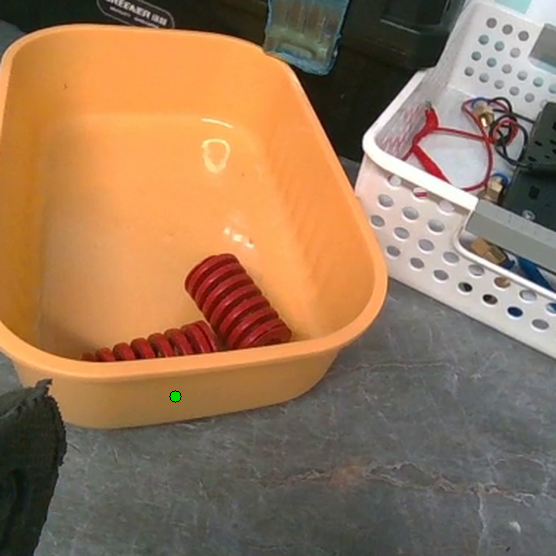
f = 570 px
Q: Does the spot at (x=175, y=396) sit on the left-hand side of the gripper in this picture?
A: yes
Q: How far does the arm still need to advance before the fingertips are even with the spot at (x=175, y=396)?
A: 8.9 cm
